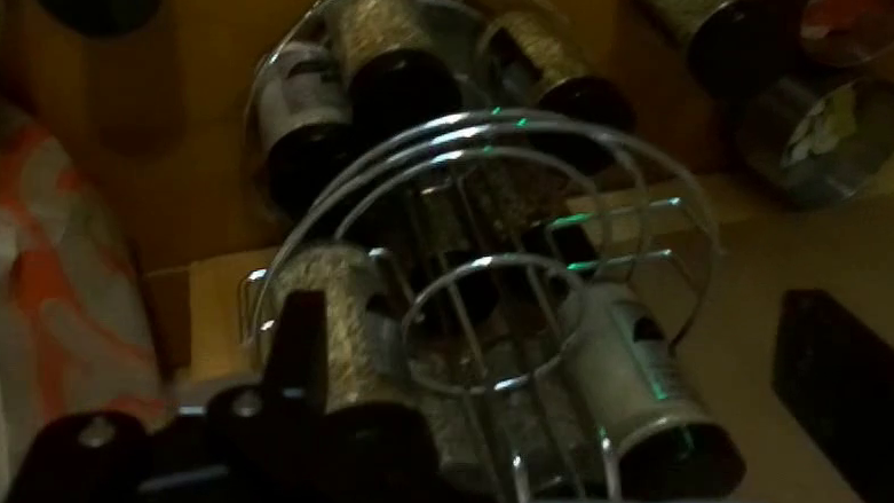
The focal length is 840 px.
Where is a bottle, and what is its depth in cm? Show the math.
Location: (405, 93)
Edges: (342, 75), (430, 40)
Size in the image = √((430 - 342)² + (75 - 40)²) = 95 px
Actual size ≈ 3.6 cm
Distance = focal length × actual size / size in the image = 840 × 3.6 / 95 = 31.8 cm
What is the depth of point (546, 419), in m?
0.32
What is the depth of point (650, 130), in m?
0.49
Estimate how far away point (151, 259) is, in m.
0.48
